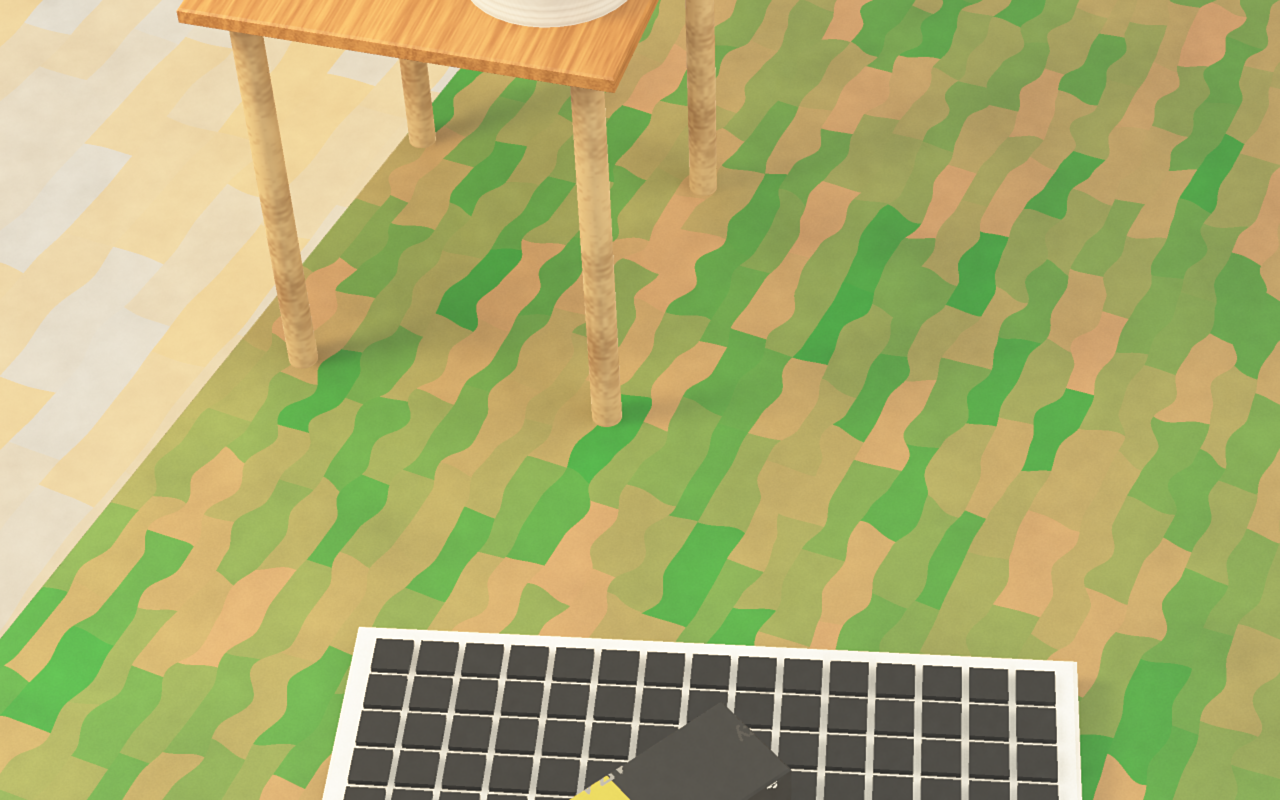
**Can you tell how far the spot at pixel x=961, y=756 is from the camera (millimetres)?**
roughly 1032 millimetres

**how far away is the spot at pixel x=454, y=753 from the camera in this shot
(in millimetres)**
roughly 1042 millimetres

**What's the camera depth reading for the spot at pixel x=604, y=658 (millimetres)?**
roughly 1073 millimetres

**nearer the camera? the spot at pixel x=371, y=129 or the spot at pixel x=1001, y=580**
the spot at pixel x=1001, y=580

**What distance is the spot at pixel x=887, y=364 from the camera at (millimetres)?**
roughly 1213 millimetres

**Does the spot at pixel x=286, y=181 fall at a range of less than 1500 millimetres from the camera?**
yes

